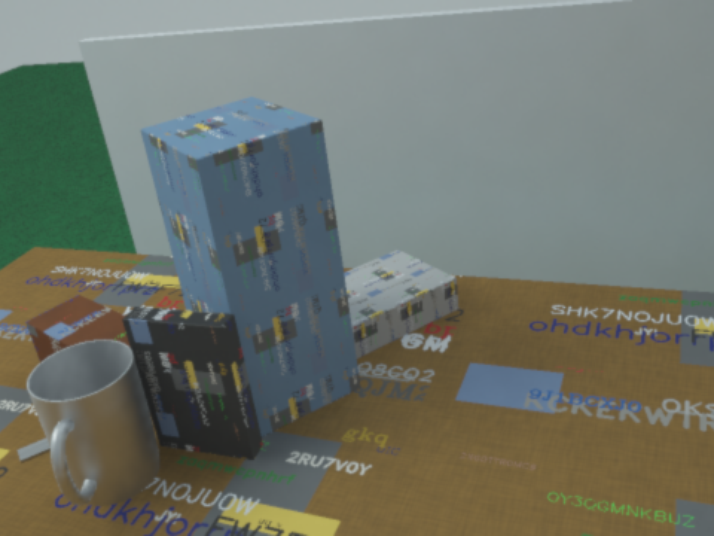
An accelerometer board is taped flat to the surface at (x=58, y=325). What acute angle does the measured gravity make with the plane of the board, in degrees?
~90 deg
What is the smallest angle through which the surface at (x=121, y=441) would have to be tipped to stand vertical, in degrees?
~1 deg
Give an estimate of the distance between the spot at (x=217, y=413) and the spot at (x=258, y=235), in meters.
~0.142 meters
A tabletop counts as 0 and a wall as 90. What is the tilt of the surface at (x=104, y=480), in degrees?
~87 deg
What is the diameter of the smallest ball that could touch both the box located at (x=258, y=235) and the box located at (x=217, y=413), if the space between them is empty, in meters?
~0.007 meters
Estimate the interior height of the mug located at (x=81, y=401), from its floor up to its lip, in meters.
~0.099 meters
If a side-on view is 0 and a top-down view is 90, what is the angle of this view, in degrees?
~27 deg
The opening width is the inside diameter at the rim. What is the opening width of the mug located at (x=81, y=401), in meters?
~0.076 meters
